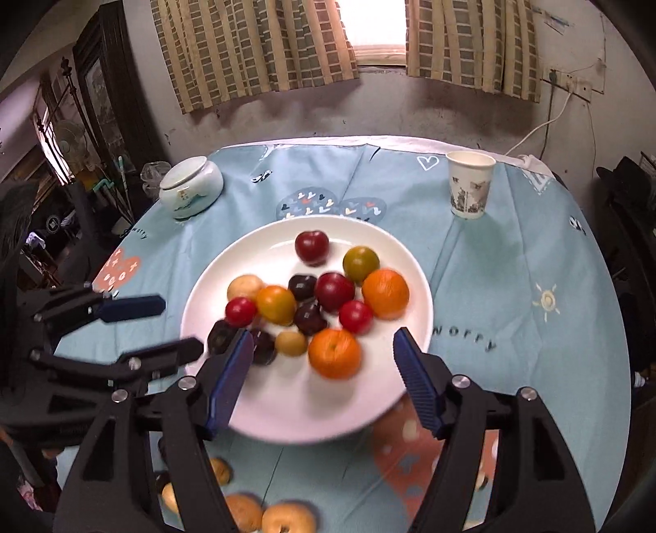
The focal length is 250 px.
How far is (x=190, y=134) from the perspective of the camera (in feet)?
3.764

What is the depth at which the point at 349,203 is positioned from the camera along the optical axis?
0.369m

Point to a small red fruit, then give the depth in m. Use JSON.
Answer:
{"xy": [356, 317], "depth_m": 0.213}

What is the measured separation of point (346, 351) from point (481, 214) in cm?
26.9

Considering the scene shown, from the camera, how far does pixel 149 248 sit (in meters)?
0.395

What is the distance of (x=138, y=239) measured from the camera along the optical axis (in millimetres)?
418

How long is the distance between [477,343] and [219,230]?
1.276 feet

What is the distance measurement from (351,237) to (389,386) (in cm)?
17.4

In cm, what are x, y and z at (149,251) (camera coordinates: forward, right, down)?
(39.0, -32.8, -3.2)

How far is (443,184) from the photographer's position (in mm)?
359

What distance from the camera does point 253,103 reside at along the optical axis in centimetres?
94.0

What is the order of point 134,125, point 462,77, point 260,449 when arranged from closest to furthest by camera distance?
point 260,449 < point 462,77 < point 134,125

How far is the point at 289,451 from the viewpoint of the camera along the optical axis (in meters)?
0.172

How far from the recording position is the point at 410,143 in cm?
45.9

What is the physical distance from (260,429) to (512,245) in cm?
34.9

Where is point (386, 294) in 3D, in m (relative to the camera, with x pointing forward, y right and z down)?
(0.213, 0.053, 0.023)

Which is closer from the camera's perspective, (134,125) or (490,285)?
(490,285)

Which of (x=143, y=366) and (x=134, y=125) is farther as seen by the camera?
(x=134, y=125)
